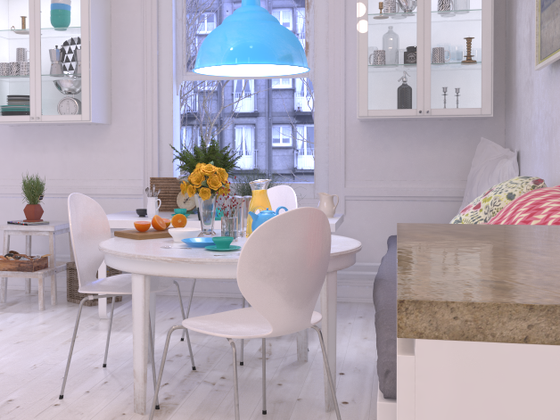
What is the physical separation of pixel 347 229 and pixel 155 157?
146cm

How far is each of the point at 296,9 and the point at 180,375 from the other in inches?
118

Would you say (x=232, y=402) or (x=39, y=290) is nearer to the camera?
(x=232, y=402)

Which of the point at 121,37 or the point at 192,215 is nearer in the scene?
the point at 192,215

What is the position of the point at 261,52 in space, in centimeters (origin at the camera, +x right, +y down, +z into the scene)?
(-8, -71, 352)

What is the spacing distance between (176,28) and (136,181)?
1164 mm

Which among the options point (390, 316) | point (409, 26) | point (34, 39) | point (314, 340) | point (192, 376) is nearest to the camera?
point (390, 316)

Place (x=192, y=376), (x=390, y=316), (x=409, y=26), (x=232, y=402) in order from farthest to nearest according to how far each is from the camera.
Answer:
(x=409, y=26) → (x=192, y=376) → (x=232, y=402) → (x=390, y=316)

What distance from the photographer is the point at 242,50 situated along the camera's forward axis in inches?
138

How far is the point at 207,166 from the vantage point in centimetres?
364

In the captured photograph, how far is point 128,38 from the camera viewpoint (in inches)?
222

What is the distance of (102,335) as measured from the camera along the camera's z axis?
439 centimetres

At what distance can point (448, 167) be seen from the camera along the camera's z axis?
5.39 metres

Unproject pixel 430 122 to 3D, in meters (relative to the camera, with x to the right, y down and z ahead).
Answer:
(1.00, -0.59, 5.39)

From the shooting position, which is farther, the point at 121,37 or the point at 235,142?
the point at 235,142

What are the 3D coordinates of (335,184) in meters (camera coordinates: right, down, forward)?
(0.38, -0.18, 5.50)

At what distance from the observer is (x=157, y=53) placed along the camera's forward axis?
18.5 ft

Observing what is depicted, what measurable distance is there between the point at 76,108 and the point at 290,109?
12.7ft

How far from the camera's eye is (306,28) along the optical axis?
560 centimetres

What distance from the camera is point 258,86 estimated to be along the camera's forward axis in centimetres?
890

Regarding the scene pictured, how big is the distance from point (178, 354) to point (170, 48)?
252 cm

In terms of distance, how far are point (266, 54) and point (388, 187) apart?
84.7 inches

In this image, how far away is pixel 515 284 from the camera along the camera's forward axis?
1.05 m
